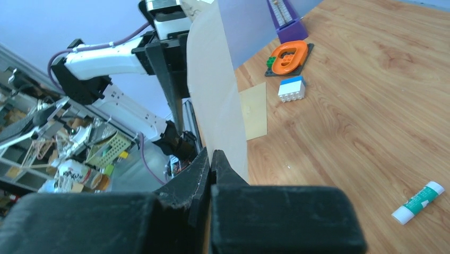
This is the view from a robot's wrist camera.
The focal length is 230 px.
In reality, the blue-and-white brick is 71 millimeters wide.
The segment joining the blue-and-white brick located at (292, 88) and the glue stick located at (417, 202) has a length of 371 millimeters.
